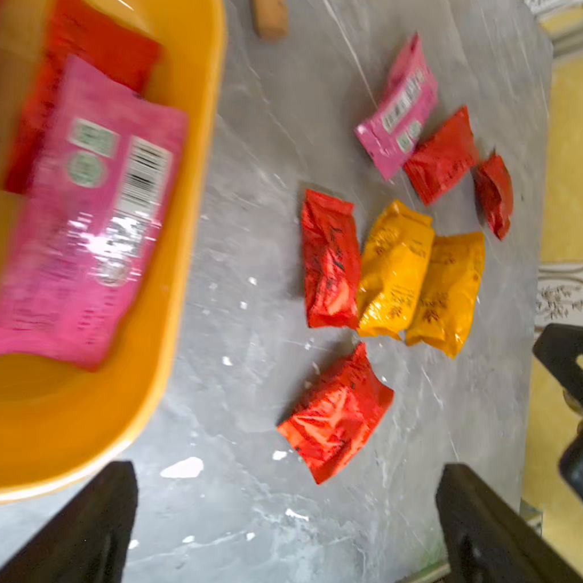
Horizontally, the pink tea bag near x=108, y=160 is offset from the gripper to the left.
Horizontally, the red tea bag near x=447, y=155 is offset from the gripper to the right.
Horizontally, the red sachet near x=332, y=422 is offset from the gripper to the right.
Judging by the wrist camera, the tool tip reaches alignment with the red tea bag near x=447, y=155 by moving up.
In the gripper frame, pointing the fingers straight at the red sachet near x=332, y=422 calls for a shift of 0.041 m to the right and 0.145 m down.
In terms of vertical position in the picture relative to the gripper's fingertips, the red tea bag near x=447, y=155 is further up.
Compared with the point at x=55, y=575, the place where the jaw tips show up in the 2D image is higher.
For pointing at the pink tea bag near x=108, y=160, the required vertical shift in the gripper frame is up.
